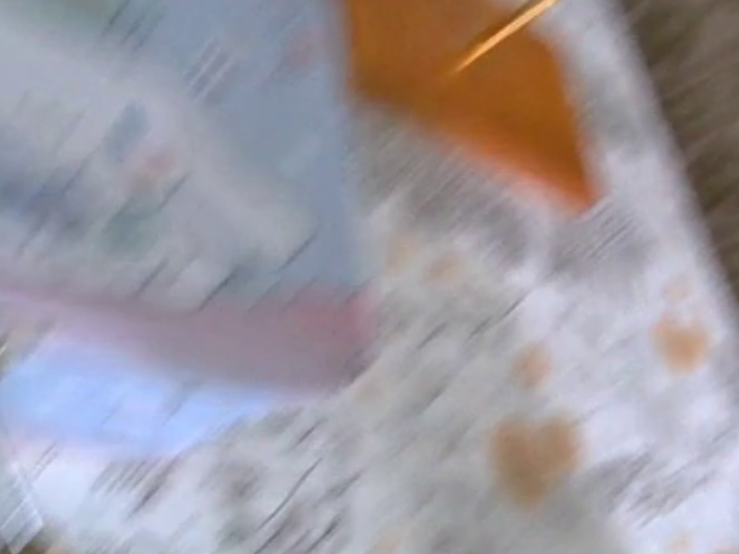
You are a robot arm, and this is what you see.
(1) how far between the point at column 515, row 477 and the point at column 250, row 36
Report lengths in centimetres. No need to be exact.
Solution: 22 cm
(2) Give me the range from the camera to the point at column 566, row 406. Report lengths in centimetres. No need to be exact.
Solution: 41 cm
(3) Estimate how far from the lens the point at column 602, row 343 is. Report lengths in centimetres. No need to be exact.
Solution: 47 cm
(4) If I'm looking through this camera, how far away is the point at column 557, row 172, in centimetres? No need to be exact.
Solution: 47 cm
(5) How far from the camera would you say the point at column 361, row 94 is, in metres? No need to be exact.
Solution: 0.38 m
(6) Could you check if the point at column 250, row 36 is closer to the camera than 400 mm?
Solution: yep
